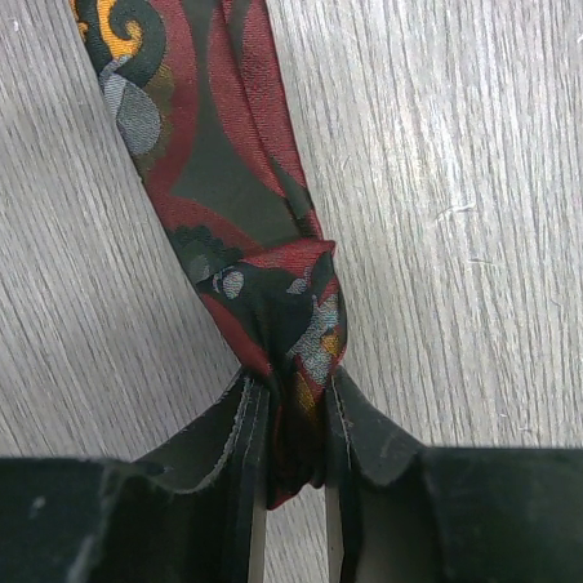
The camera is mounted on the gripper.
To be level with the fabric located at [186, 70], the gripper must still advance 40 mm.
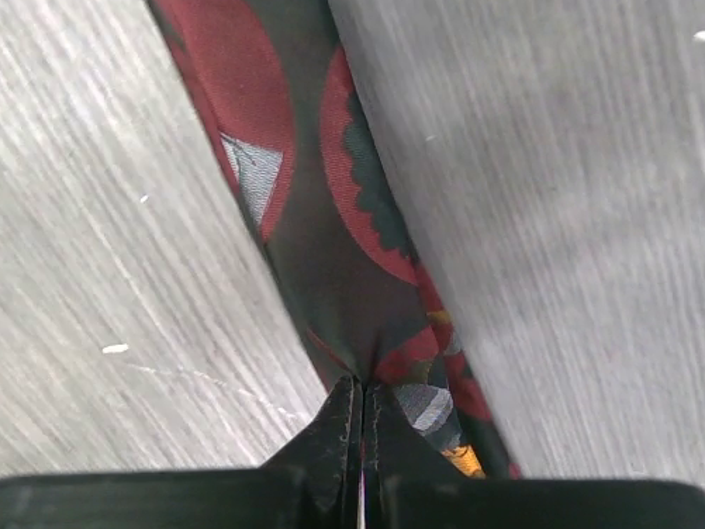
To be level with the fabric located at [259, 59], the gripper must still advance 60 mm.
